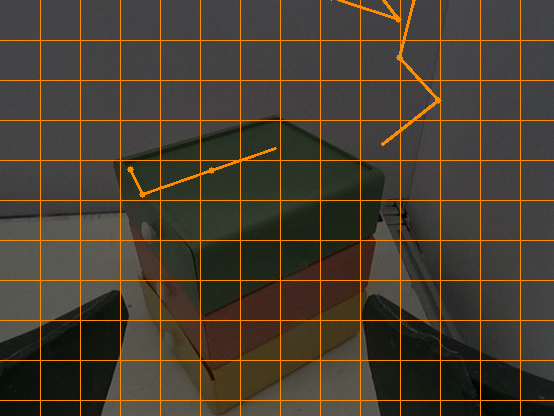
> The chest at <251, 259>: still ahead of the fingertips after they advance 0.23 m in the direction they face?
no
